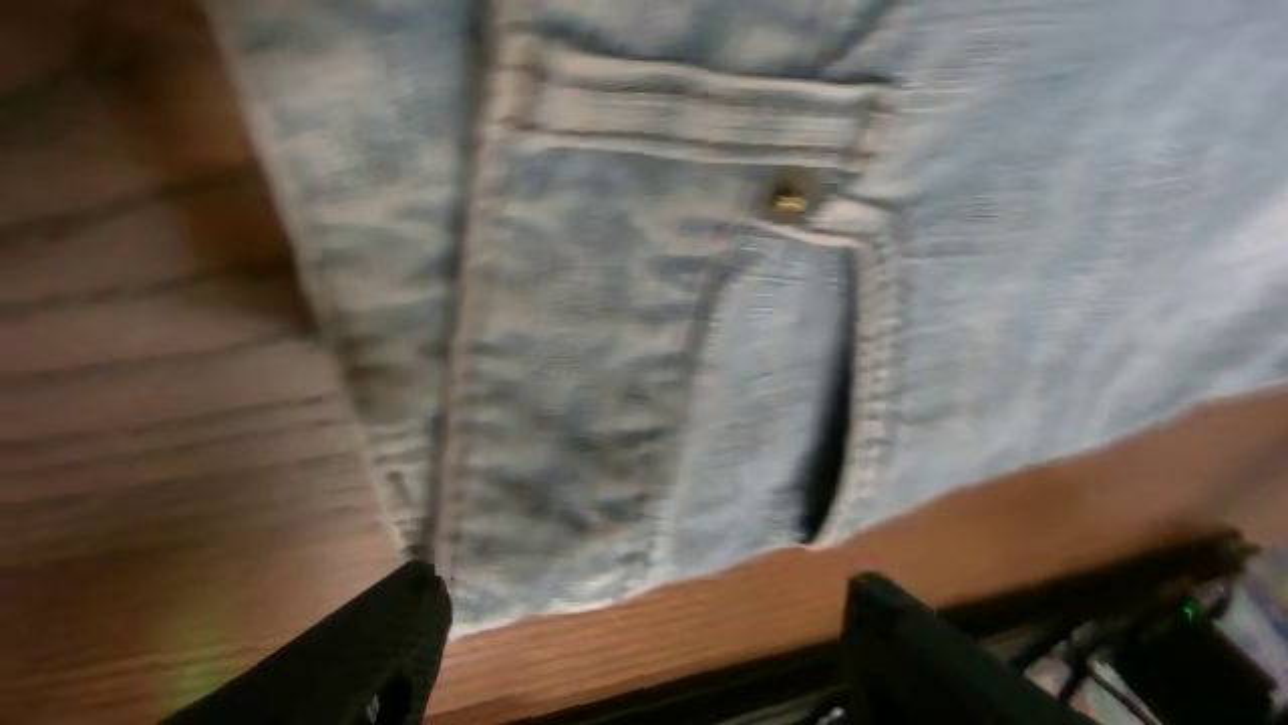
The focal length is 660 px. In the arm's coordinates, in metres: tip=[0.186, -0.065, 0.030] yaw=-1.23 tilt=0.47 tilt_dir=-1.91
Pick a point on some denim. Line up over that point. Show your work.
Denim: at (610, 339)
Where the gripper would land: (557, 386)
Error right in the image ≈ 0.011 m
Error up in the image ≈ 0.008 m
Image right, in the arm's axes = (cos(yaw), sin(yaw)) = (cos(-1.23), sin(-1.23)) = (0.334, -0.942)
Image up, in the arm's axes = (-sin(yaw), cos(yaw)) = (0.942, 0.334)
Move = error right * image right + error up * image up = 0.011 * (0.334, -0.942) + 0.008 * (0.942, 0.334) = (0.011, -0.008) m
Target = tip + move = (0.186, -0.065) + (0.011, -0.008) = (0.197, -0.073) m
Distance to move = sqrt(0.011^2 + (-0.008)^2) = 0.014 m
Already lined up (within 0.02 m)? 0.014 < 0.02, so yes
